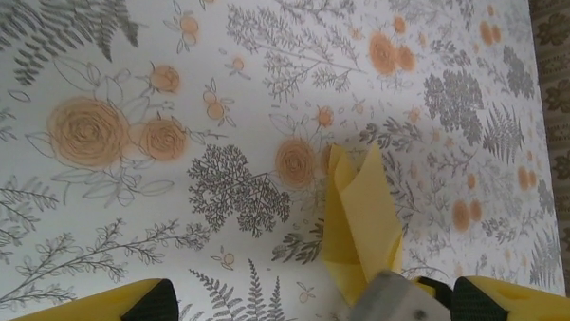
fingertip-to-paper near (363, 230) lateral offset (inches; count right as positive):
2
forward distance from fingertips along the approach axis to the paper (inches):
8
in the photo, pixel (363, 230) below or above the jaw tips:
above
